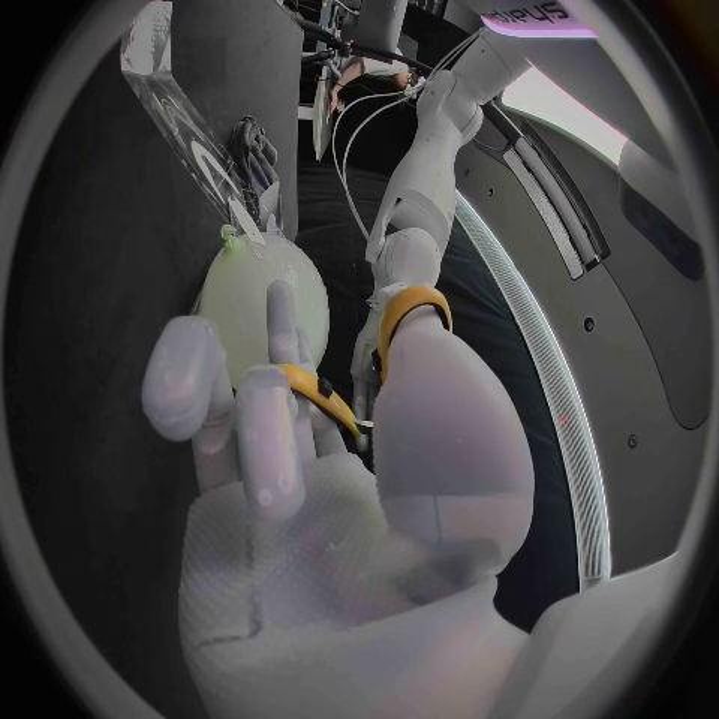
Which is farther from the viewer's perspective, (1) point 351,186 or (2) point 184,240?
(1) point 351,186

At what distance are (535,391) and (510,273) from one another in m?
0.82

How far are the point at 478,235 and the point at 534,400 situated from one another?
138.7 cm

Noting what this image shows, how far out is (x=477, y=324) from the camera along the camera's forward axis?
1.18m

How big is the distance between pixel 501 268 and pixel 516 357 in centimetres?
70.8

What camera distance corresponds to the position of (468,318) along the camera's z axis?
3.880 feet

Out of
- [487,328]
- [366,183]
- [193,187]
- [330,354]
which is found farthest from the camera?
[366,183]

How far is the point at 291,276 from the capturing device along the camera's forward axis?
18.3 centimetres

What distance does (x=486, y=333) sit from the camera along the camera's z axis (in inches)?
45.74

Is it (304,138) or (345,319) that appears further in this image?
(304,138)

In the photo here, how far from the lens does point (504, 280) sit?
1.40 meters

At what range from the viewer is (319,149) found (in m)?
1.22

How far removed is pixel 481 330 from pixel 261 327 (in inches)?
53.41

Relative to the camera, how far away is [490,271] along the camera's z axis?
1.54m

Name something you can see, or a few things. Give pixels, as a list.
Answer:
- yellow handles [399,315]

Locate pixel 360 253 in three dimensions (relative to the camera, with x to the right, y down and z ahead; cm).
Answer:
(4.3, -54.3, 124.2)

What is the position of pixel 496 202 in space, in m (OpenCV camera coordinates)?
(1.350, -1.180, 1.413)

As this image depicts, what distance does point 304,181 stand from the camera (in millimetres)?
1709
